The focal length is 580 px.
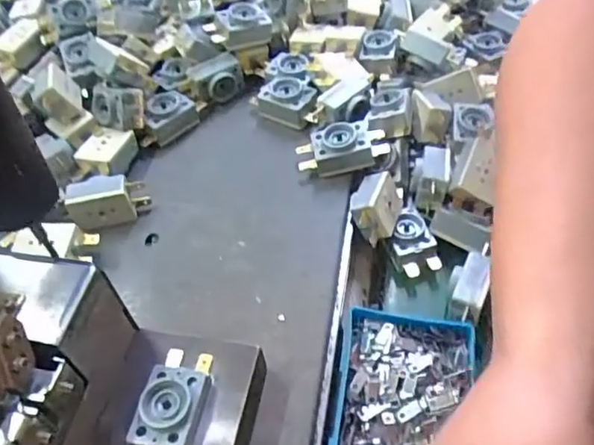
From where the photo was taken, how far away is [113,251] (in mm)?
362

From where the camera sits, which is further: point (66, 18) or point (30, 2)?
point (30, 2)

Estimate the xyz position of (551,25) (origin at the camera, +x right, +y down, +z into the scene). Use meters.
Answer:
(0.127, -0.099, 0.290)

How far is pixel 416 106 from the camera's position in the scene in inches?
16.49

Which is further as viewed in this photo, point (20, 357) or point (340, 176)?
point (340, 176)

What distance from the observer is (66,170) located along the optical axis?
0.373m

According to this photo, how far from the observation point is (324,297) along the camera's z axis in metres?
0.330

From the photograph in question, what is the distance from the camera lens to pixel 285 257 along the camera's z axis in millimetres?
347

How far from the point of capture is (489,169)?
0.365m

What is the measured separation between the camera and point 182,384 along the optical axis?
0.266 m

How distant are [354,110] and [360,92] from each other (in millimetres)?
12

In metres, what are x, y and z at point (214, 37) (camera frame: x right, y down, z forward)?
(-0.061, -0.136, 0.427)

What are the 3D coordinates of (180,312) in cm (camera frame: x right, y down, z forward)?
(-6.6, 5.1, 32.9)

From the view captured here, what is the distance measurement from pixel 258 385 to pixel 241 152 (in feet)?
0.585

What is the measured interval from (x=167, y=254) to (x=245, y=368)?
0.351 ft

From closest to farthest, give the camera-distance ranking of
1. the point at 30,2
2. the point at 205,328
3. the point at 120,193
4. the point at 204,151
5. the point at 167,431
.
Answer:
the point at 167,431 → the point at 205,328 → the point at 120,193 → the point at 204,151 → the point at 30,2

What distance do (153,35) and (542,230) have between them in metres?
0.347

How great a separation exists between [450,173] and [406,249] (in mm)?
61

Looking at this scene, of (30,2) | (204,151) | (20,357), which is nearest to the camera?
(20,357)

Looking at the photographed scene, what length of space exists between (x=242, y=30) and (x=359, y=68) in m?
0.091

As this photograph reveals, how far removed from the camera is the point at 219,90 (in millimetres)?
429

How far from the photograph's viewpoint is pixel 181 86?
1.410 feet

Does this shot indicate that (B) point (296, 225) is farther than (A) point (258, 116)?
No
